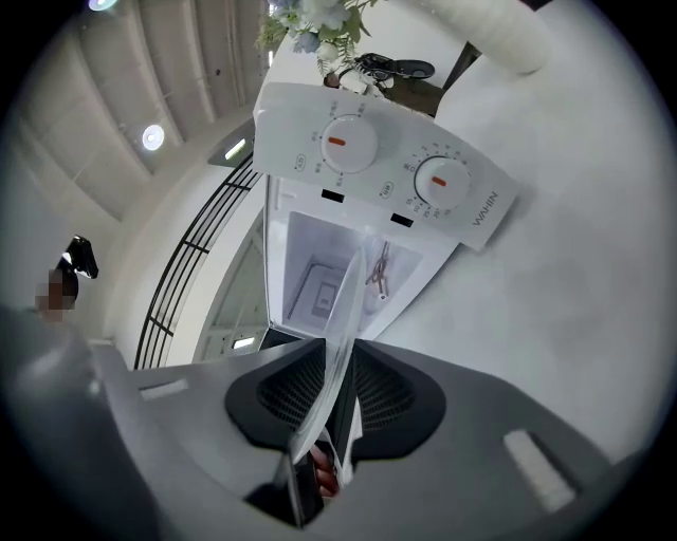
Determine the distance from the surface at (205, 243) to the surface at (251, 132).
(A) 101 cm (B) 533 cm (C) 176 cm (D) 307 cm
D
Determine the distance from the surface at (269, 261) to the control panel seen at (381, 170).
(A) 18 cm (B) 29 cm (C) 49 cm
A
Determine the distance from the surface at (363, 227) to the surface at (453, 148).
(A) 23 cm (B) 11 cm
B
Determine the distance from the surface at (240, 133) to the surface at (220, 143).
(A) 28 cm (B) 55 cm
B
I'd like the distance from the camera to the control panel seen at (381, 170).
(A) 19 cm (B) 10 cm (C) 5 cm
B
